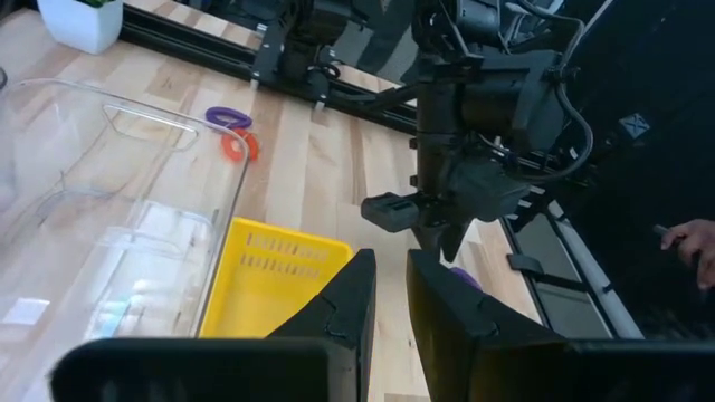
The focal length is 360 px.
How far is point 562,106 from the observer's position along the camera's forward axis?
0.956 ft

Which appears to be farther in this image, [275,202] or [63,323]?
[275,202]

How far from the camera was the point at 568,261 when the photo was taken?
2193mm

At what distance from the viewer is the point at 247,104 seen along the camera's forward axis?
529mm

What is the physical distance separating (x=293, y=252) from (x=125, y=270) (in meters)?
0.140

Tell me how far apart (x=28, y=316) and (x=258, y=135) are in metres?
0.308

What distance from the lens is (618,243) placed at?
2.042 m

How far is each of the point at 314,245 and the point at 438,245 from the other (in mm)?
140

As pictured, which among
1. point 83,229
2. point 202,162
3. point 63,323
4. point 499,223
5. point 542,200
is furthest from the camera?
point 542,200

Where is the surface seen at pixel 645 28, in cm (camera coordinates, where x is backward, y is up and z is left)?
(-211.2, 104.1, -168.5)

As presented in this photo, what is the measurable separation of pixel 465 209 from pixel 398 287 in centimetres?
12.3

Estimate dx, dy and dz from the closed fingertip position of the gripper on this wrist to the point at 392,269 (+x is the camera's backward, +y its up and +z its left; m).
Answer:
(-0.310, -0.056, -0.028)

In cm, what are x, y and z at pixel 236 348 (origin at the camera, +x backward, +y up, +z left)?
(-3.5, -1.4, 1.2)

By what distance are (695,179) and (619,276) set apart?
0.615 m

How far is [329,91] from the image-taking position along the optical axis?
599mm

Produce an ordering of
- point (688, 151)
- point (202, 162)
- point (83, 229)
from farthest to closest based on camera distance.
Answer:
point (688, 151)
point (202, 162)
point (83, 229)

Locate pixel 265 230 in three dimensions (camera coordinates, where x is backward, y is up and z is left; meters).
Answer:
(-0.316, -0.023, 0.083)

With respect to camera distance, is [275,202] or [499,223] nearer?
[275,202]

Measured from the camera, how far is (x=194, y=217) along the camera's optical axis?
0.365 metres

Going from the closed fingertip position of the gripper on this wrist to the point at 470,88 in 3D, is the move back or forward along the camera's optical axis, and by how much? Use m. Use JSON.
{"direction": "forward", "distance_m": 0.195}

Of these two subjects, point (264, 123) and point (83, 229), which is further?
point (264, 123)

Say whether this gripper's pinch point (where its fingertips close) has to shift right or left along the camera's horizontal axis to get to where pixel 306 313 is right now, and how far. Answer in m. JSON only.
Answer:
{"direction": "left", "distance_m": 0.020}

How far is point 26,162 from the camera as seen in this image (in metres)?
0.333

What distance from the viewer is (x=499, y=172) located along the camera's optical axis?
323mm

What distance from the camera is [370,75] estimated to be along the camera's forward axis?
0.762 metres

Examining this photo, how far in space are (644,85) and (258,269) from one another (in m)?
2.546

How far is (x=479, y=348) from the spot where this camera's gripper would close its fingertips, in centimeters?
5.3
